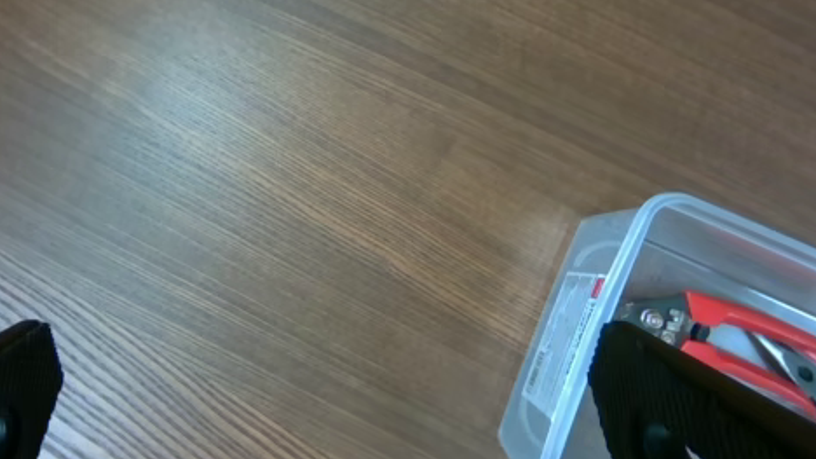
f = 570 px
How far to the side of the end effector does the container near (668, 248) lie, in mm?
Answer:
right: 227
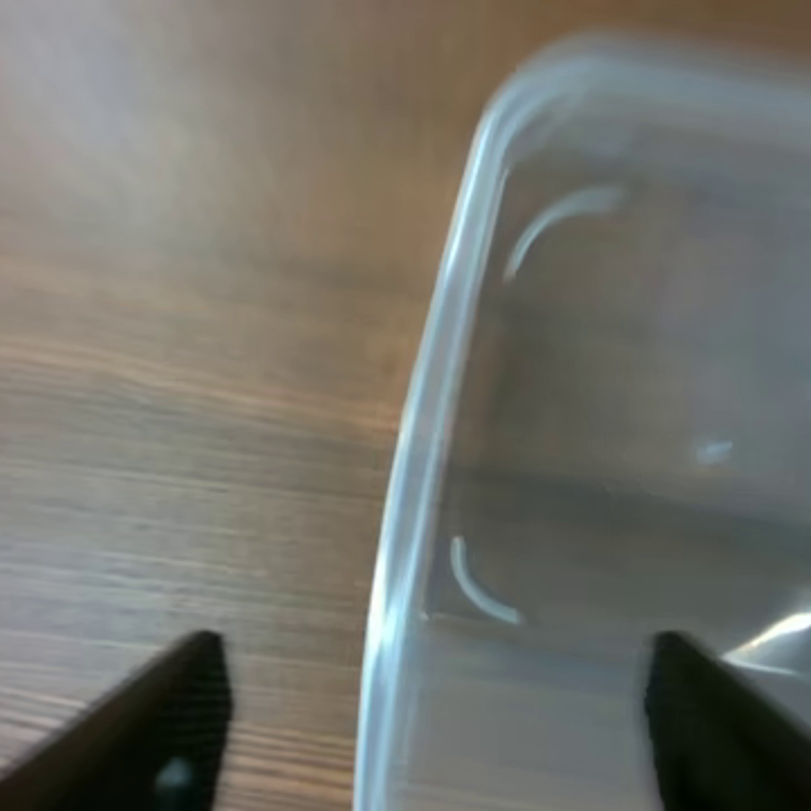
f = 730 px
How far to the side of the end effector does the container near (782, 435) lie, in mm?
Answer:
right: 111
